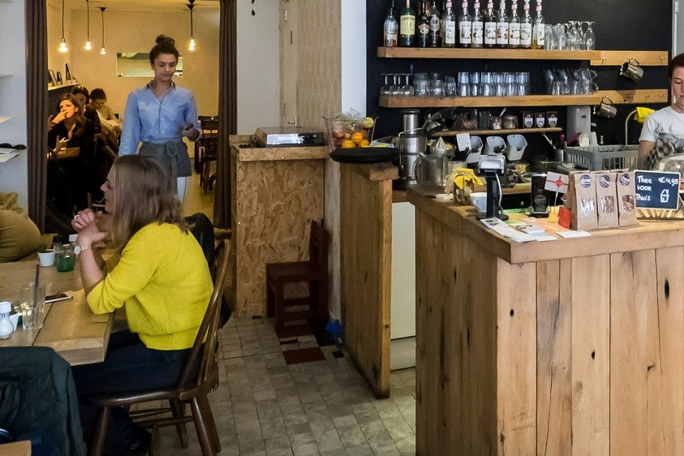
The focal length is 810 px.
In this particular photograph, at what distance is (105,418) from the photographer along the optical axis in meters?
3.04

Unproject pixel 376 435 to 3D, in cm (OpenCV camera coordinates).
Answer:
(16, 93, 374)

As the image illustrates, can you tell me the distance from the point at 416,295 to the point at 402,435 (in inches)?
28.8

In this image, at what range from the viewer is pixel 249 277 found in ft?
18.8

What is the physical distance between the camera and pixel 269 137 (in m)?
5.39

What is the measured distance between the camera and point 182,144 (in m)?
6.19

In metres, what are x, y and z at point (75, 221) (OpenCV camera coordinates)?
(-1.02, -0.03, 3.36)

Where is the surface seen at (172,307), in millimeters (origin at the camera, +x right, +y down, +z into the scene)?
(-606, 287, 3107)

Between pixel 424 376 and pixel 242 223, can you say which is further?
pixel 242 223

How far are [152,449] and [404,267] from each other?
163 centimetres

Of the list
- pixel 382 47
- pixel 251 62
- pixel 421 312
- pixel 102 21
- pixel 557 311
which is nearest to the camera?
pixel 557 311

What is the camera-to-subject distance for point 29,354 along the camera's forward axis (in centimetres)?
204

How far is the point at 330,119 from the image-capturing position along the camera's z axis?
5.14 meters

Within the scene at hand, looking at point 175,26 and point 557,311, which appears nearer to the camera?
point 557,311

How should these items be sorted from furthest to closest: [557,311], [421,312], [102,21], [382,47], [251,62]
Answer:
[102,21]
[251,62]
[382,47]
[421,312]
[557,311]

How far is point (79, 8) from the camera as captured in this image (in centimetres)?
1473

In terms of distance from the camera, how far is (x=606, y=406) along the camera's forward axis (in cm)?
256

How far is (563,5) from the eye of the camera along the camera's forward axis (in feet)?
17.6

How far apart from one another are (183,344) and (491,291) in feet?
4.21

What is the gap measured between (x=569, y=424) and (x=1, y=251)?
187 inches

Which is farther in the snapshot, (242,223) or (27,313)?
(242,223)

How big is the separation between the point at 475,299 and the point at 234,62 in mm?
5874

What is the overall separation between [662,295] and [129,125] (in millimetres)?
4422
